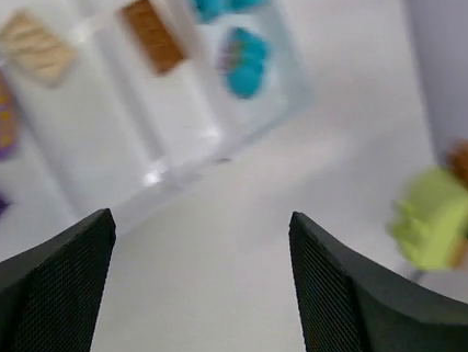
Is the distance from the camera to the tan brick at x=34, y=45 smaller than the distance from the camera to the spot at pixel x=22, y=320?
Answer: No.
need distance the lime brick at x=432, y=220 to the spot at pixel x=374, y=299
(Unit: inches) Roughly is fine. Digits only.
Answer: 7
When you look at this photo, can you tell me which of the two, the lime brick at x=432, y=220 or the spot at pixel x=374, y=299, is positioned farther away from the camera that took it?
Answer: lime brick at x=432, y=220
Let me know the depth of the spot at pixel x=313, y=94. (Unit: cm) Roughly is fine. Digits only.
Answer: 56
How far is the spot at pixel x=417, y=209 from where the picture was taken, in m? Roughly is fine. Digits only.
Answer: 0.23
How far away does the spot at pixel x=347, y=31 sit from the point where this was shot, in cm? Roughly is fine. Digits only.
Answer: 62
